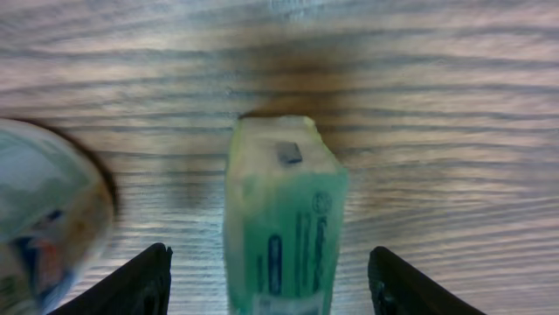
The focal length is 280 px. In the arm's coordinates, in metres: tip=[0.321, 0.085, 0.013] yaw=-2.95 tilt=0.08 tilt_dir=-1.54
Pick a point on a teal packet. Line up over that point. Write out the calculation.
Teal packet: pixel (286, 180)
Spot straight below the gripper: (276, 223)
Offset right in the image ~ 0.002 m
Offset up in the image ~ 0.040 m
Image right, in the arm's axes = (cos(yaw), sin(yaw)) = (cos(-2.95), sin(-2.95)) = (-0.982, -0.190)
Image up, in the arm's axes = (-sin(yaw), cos(yaw)) = (0.190, -0.982)
Move = offset right * image right + offset up * image up = 0.002 * (-0.982, -0.190) + 0.040 * (0.190, -0.982) = (0.006, -0.040) m
New position = tip + move = (0.321, 0.085) + (0.006, -0.040) = (0.327, 0.045) m
Distance to move = sqrt(0.006**2 + (-0.040)**2) = 0.040 m
Lined up before the move (within 0.02 m)? 0.040 >= 0.02, so no
